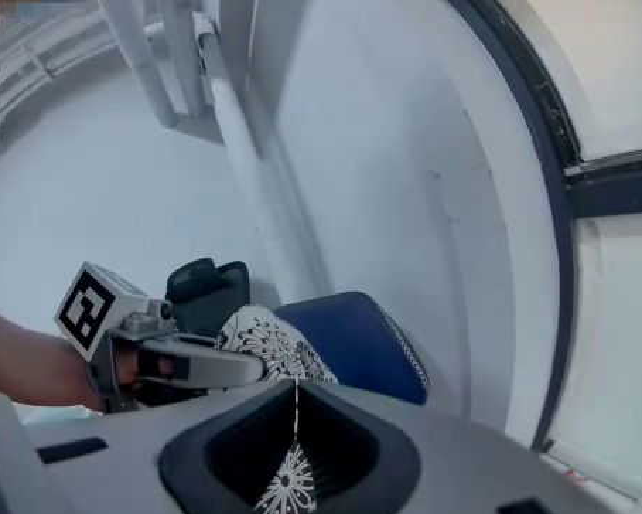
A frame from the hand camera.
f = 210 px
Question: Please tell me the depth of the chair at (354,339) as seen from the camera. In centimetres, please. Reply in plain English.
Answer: 44.4 centimeters from the camera.

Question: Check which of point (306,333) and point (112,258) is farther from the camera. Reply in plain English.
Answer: Looks like point (112,258).

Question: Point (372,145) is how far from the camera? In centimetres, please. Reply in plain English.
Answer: Roughly 45.3 centimeters from the viewpoint.

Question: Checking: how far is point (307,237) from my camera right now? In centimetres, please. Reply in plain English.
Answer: It's roughly 105.7 centimeters from the lens.

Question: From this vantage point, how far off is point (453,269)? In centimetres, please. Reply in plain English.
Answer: Its depth is about 36.8 centimeters.

